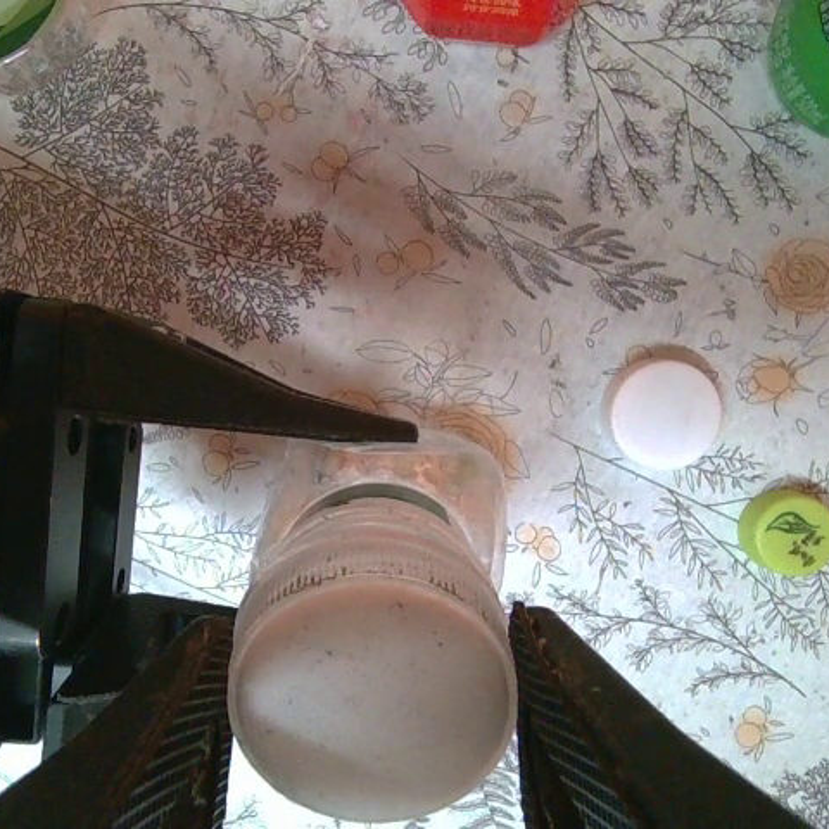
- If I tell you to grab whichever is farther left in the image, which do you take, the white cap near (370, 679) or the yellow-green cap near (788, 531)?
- the white cap
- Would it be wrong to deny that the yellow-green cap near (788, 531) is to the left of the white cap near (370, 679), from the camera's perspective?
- no
